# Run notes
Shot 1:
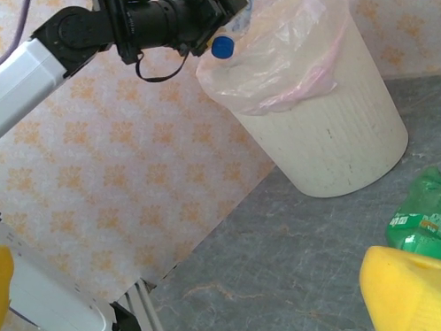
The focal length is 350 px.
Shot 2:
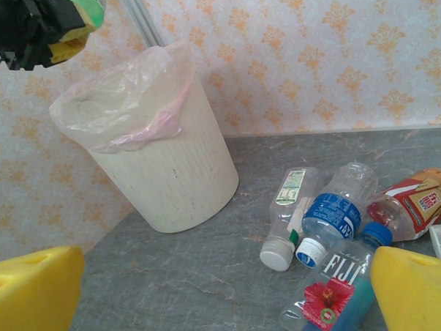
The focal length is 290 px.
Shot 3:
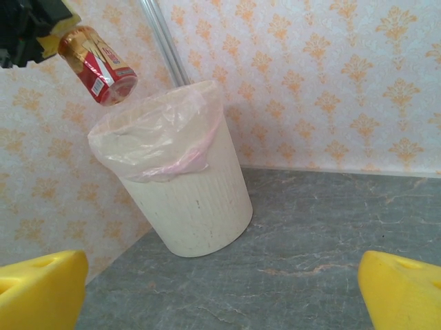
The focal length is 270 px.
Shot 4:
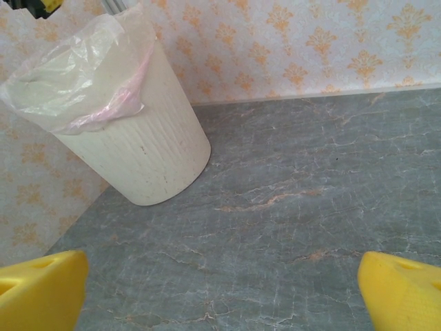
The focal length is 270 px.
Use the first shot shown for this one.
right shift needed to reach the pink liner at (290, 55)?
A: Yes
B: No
A
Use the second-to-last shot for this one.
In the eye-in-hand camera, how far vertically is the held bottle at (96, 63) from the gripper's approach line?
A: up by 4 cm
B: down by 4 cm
A
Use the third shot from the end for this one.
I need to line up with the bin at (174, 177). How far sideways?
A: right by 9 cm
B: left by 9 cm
B
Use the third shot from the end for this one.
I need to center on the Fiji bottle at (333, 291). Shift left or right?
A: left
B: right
B
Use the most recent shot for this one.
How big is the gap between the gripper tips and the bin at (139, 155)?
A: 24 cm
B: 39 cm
B
